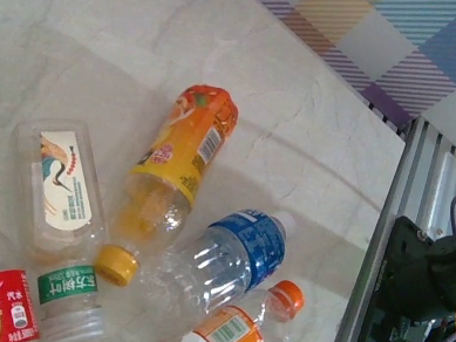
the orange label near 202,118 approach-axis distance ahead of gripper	31.8 cm
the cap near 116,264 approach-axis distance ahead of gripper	19.3 cm
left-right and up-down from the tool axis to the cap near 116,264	7.9 cm left, 16.4 cm down
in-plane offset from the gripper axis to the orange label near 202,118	1.9 cm left, 10.3 cm down
